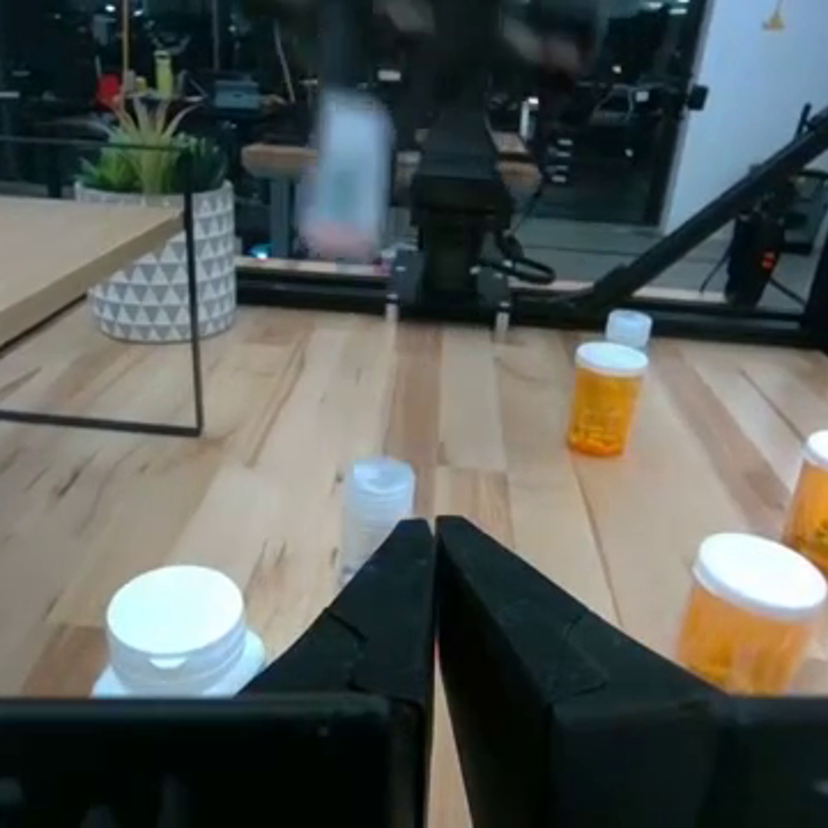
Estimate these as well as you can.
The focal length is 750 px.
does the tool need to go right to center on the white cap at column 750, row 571 yes
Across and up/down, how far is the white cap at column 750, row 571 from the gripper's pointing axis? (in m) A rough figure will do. right by 0.13 m, down by 0.09 m
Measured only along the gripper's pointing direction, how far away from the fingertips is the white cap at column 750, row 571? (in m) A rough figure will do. 0.14 m
